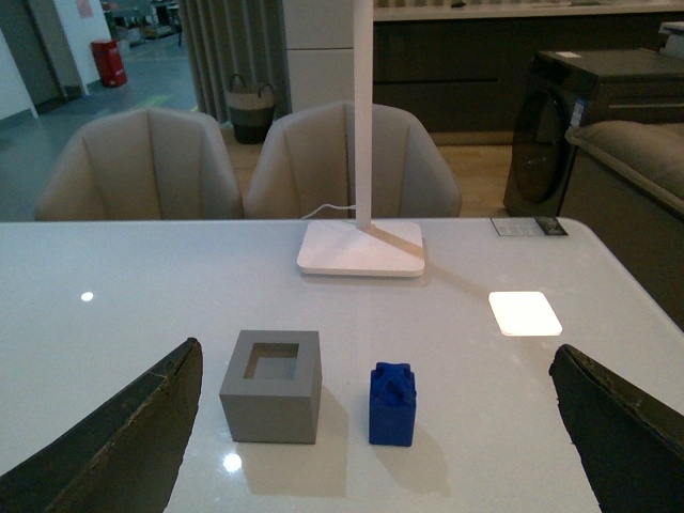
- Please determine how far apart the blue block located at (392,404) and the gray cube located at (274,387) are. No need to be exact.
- Around 12 cm.
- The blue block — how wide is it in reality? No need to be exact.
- Around 5 cm.
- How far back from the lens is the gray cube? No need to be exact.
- Around 41 cm.
